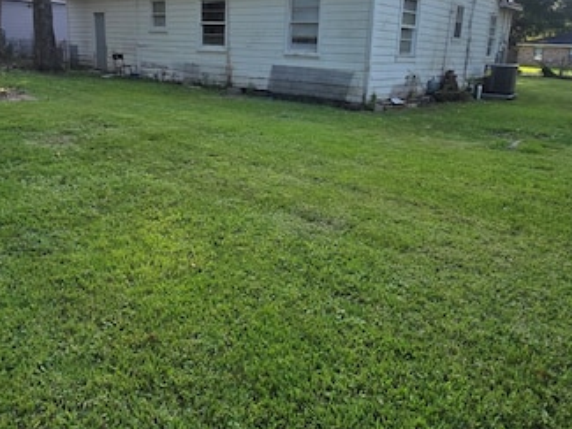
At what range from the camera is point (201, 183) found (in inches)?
168

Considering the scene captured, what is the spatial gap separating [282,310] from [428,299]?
0.83 meters

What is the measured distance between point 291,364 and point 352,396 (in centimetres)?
29

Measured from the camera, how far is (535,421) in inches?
76.2

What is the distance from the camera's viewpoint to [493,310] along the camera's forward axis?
260cm

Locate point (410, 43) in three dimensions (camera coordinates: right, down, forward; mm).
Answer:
(2943, -4107, 10331)

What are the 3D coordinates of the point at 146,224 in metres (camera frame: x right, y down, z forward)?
(-1.04, 0.04, 3.40)

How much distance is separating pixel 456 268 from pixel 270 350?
4.71ft

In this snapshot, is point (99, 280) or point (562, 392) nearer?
point (562, 392)

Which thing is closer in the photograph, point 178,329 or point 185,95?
point 178,329

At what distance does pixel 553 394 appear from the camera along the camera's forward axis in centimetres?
206

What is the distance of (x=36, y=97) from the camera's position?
857cm

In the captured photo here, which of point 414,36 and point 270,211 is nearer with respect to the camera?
point 270,211

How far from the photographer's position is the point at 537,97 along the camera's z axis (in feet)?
44.0

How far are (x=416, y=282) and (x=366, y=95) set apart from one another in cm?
719

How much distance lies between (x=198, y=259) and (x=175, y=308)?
1.74 feet

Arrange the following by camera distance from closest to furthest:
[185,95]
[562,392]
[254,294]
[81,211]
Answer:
1. [562,392]
2. [254,294]
3. [81,211]
4. [185,95]

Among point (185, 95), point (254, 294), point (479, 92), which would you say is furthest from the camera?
point (479, 92)

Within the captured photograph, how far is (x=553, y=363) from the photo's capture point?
2.23 meters

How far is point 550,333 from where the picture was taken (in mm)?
2431

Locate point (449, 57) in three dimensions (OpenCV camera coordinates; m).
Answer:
(4.53, -4.44, 12.21)

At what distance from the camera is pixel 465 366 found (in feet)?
7.14

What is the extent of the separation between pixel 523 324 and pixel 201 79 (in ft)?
36.4
